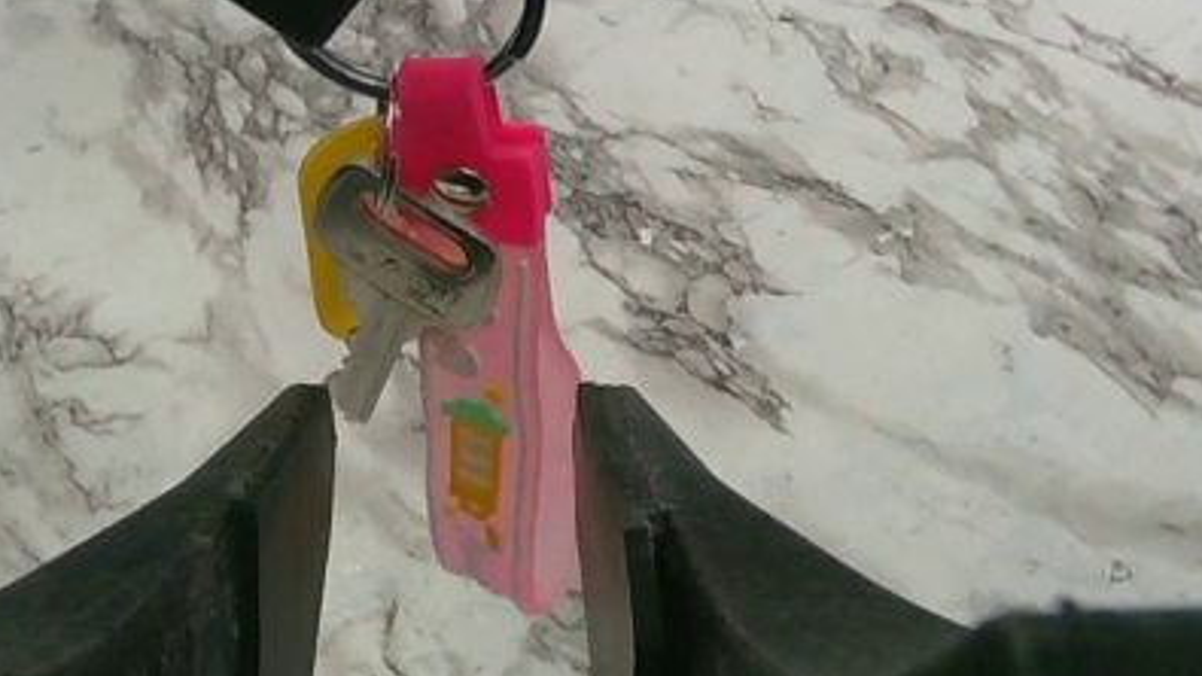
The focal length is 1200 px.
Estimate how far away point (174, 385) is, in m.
0.394
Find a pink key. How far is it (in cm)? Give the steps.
Pixel: (497, 388)
Edges: (420, 342), (556, 327)
Apparent span = √((556 - 420)² + (342 - 327)²) = 137 px
Actual span ≈ 1.8 cm
Distance = focal length · actual span / apparent span = 1200 · 1.8 / 137 = 15.8 cm
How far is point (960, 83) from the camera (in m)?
0.492
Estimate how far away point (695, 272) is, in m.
0.425
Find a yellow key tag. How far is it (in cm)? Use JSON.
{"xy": [363, 144], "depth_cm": 14.2}
